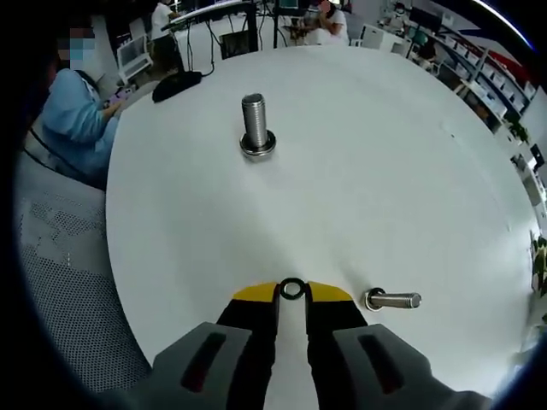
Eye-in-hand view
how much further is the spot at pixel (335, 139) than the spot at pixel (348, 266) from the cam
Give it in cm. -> Looks like 6.3 centimetres.
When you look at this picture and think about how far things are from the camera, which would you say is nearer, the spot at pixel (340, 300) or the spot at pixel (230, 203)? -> The spot at pixel (340, 300) is nearer.
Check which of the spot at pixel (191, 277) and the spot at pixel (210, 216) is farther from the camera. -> Farther: the spot at pixel (210, 216)
